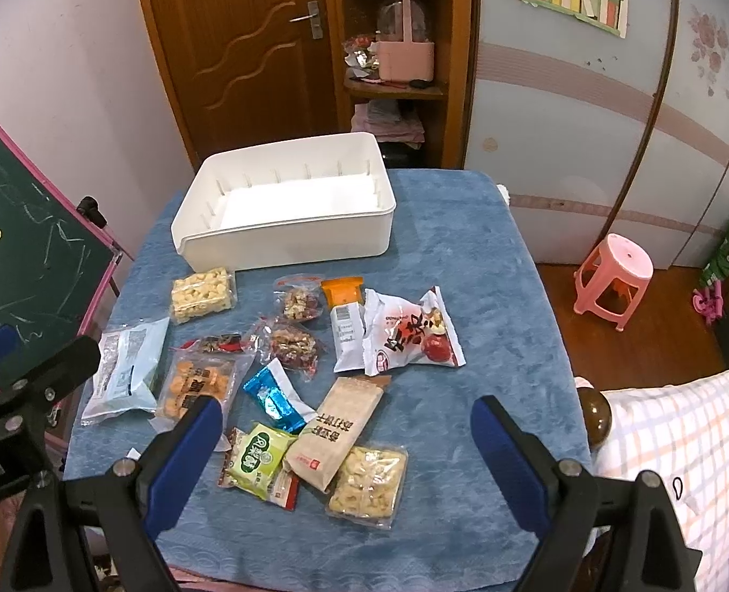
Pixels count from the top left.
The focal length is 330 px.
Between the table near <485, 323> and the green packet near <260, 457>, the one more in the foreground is the green packet.
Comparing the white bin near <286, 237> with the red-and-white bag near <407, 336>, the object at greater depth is the white bin.
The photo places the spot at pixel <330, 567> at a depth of 0.23 m.
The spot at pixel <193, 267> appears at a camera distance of 0.43 m.
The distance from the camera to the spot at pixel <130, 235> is 1.12 m.
